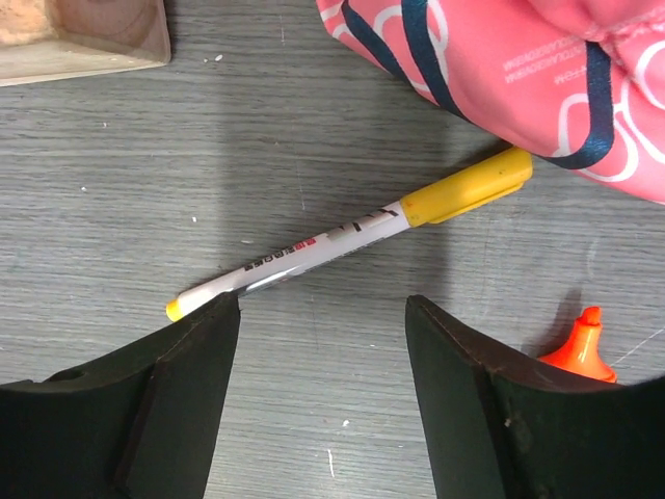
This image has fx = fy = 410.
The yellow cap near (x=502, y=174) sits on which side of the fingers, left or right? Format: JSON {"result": "right"}
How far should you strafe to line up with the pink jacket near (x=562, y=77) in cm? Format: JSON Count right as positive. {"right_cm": 5.8}
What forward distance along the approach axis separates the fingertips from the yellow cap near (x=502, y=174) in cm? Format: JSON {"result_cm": 1.7}
